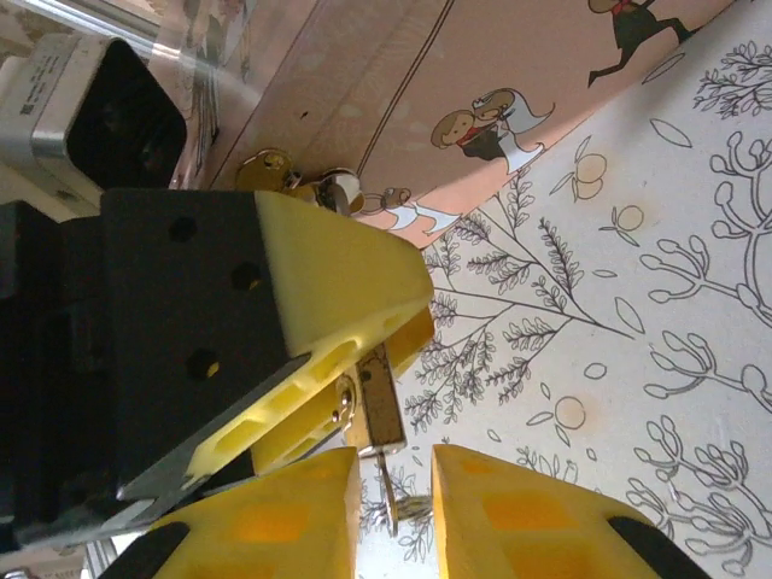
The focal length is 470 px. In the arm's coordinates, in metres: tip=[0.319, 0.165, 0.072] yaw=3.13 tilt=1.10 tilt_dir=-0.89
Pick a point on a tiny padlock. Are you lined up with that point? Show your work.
Tiny padlock: at (376, 416)
Where the gripper would land if lowered straight down: (565, 458)
Offset right in the image ~ -0.003 m
Offset up in the image ~ 0.010 m
Image right, in the arm's axes = (cos(yaw), sin(yaw)) = (cos(3.13), sin(3.13)) = (-1.000, 0.012)
Image up, in the arm's axes = (-sin(yaw), cos(yaw)) = (-0.012, -1.000)
Move = offset right * image right + offset up * image up = -0.003 * (-1.000, 0.012) + 0.010 * (-0.012, -1.000) = (0.003, -0.010) m
Target = tip + move = (0.319, 0.165) + (0.003, -0.010) = (0.322, 0.155) m
Distance to move = sqrt(0.003**2 + (-0.010)**2) = 0.010 m
Lined up (within 0.02 m)? 0.010 < 0.02, so yes
